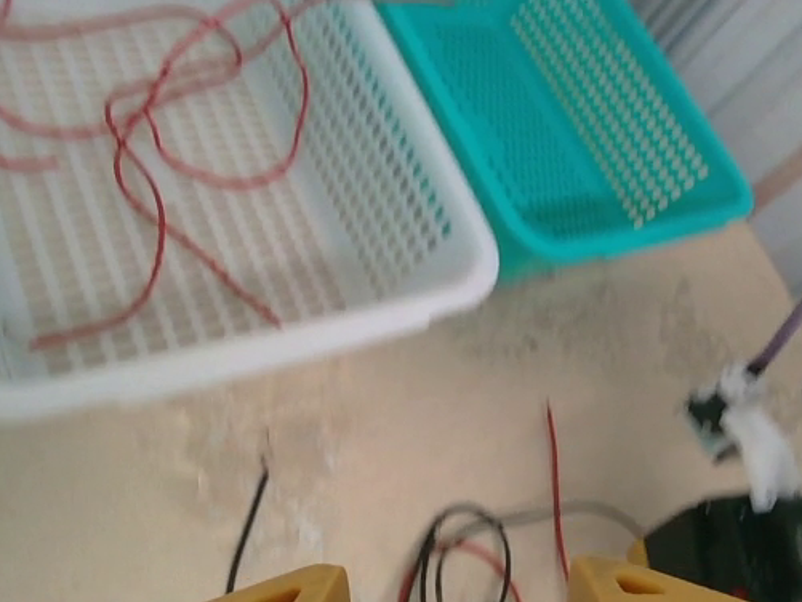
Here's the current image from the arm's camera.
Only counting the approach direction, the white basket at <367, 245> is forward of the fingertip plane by 12.7 in.
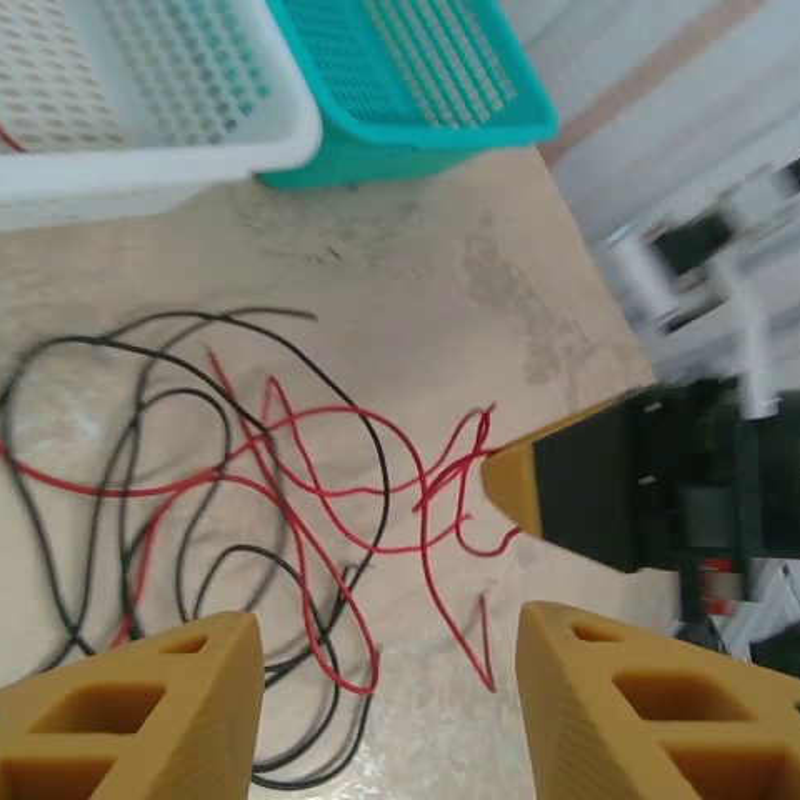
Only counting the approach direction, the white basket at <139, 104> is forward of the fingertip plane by 13.6 in.
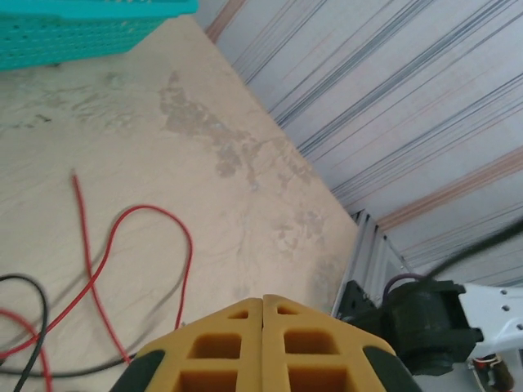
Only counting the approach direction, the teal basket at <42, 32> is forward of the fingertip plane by 8.1 in.
